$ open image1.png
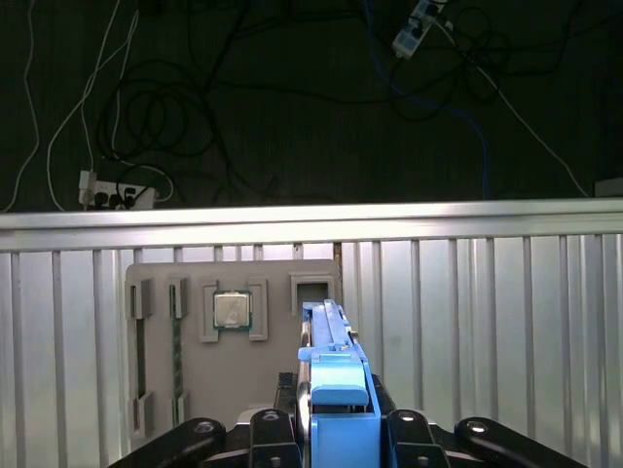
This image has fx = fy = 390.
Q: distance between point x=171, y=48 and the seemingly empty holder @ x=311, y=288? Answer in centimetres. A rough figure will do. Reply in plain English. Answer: Straight-line distance, point x=171, y=48 to the seemingly empty holder @ x=311, y=288: 112 centimeters.
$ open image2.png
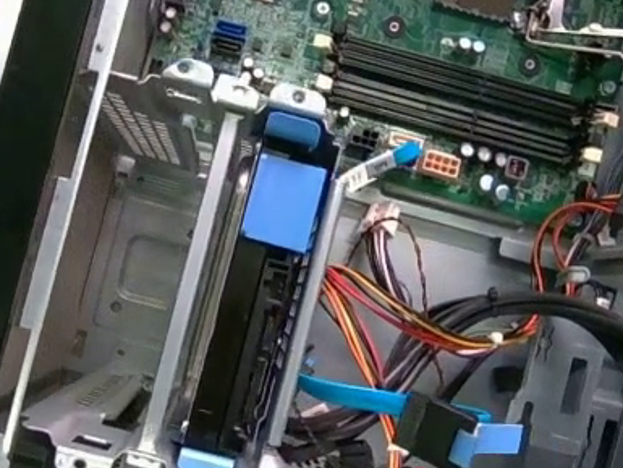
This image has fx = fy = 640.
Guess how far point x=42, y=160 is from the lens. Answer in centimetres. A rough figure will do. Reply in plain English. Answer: Measured from the camera, point x=42, y=160 is 17 centimeters away.
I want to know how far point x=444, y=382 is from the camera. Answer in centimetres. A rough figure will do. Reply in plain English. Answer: From where the picture was taken, point x=444, y=382 is about 35 centimeters away.
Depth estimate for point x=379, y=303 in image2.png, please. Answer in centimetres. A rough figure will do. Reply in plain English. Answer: Point x=379, y=303 in image2.png appears at a camera distance of 28 centimeters.
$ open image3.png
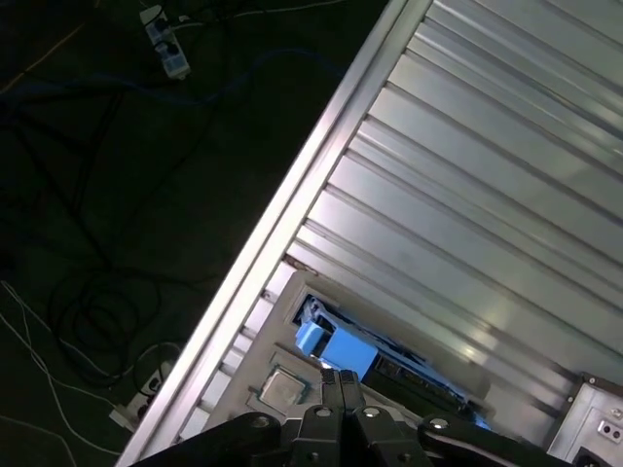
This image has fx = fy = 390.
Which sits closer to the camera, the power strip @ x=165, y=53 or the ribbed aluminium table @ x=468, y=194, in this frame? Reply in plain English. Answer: Of the ribbed aluminium table @ x=468, y=194 and the power strip @ x=165, y=53, the one nearer the lens is the ribbed aluminium table.
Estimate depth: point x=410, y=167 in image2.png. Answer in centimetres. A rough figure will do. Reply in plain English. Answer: Point x=410, y=167 in image2.png is at a depth of 34 centimeters.
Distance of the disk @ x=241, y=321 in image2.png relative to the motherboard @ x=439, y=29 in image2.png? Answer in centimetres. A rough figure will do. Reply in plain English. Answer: The distance of the motherboard @ x=439, y=29 in image2.png from the disk @ x=241, y=321 in image2.png is about 23 centimeters.
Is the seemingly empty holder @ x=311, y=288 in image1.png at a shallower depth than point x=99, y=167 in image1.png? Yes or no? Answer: Yes
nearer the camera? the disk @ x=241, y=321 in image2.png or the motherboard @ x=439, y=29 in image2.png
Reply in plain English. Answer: Of the disk @ x=241, y=321 in image2.png and the motherboard @ x=439, y=29 in image2.png, the shallower in depth is the disk.
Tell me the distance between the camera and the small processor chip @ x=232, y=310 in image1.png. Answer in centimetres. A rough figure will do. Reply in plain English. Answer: The camera sees the small processor chip @ x=232, y=310 in image1.png at a depth of 36 centimeters.
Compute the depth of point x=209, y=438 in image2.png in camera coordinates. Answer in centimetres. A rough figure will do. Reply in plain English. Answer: Relative to the camera, point x=209, y=438 in image2.png sits at a depth of 19 centimeters.
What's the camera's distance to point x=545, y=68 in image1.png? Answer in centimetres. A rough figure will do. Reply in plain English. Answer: The distance from the camera to point x=545, y=68 in image1.png is 125 centimeters.
